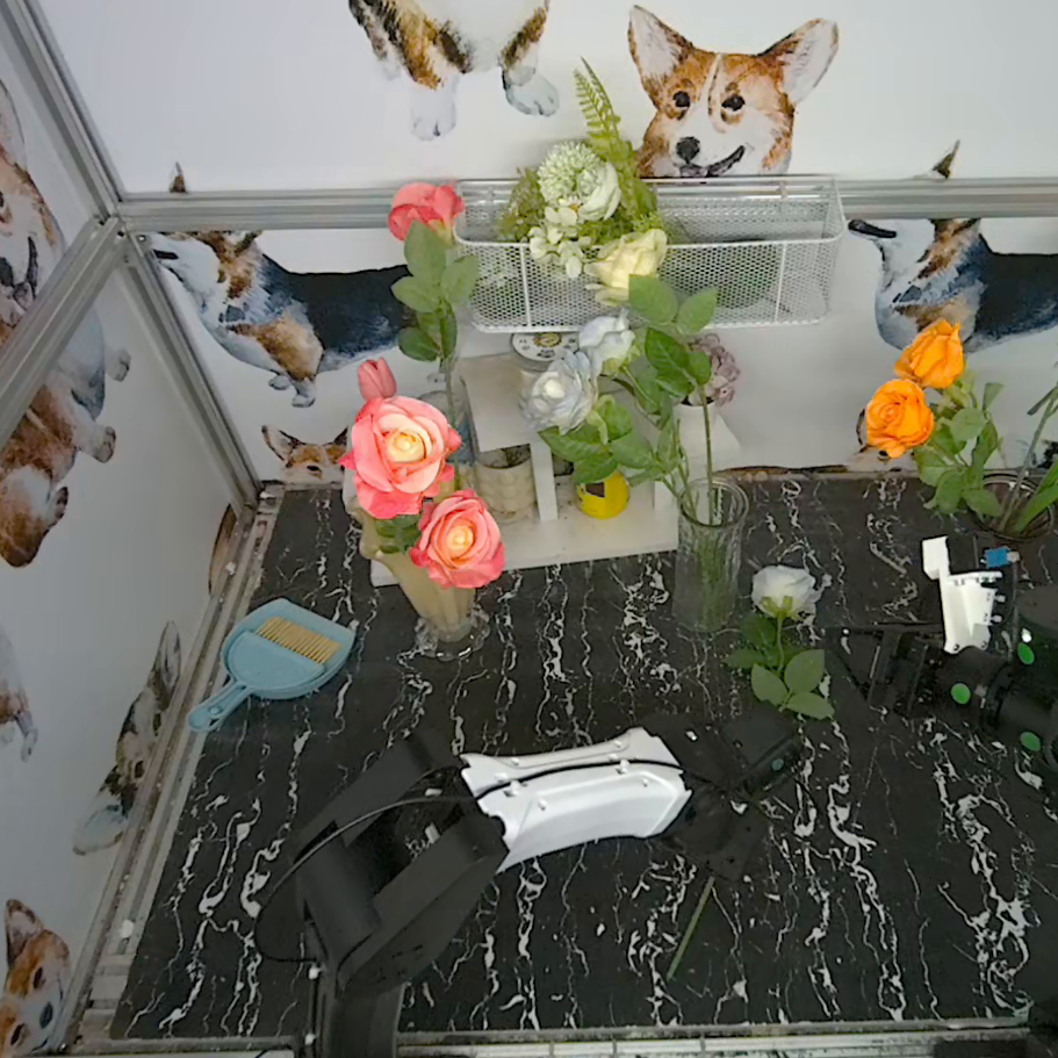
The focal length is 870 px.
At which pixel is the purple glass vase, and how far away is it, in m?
(1008, 508), 0.950 m
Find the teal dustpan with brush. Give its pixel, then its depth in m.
(279, 649), 1.046 m
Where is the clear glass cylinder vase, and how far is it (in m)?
(710, 519), 0.999 m
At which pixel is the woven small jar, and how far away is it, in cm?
(505, 476), 113.6 cm
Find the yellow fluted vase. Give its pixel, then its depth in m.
(450, 627), 1.040 m
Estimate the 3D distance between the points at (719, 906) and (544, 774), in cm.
40.5
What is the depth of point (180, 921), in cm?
85.6
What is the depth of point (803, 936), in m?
0.845
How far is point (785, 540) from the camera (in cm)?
117.5
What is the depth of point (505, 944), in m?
0.841
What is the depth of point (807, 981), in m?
0.819
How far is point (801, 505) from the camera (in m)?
1.221
